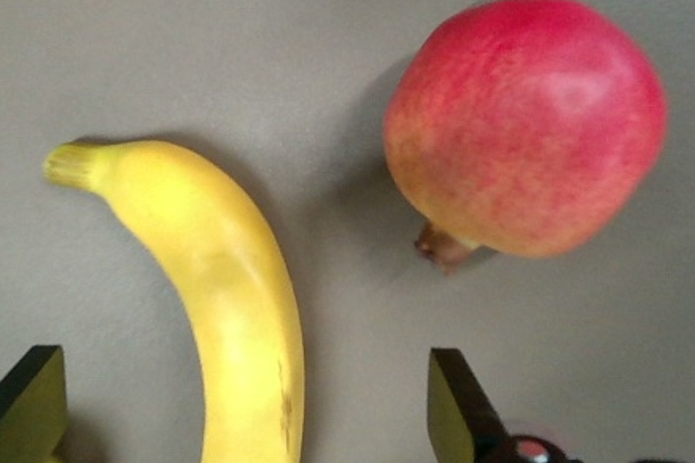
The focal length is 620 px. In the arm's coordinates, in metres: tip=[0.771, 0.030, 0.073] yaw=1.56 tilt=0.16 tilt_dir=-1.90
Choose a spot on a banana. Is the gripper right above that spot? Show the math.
Banana: pixel (225, 317)
Going straight down, the gripper lands at: (271, 332)
Gap right in the picture: about -0.015 m
Gap up in the picture: about 0.005 m
Picture right, in the arm's axes = (cos(yaw), sin(yaw)) = (cos(1.56), sin(1.56)) = (0.011, 1.000)
Picture up, in the arm's axes = (-sin(yaw), cos(yaw)) = (-1.000, 0.011)
Move = gap right * picture right + gap up * picture up = -0.015 * (0.011, 1.000) + 0.005 * (-1.000, 0.011) = (-0.005, -0.015) m
New position = tip + move = (0.771, 0.030) + (-0.005, -0.015) = (0.766, 0.015) m
Distance to move = sqrt((-0.005)^2 + (-0.015)^2) = 0.016 m
Lined up (within 0.02 m)? 0.016 < 0.02, so yes
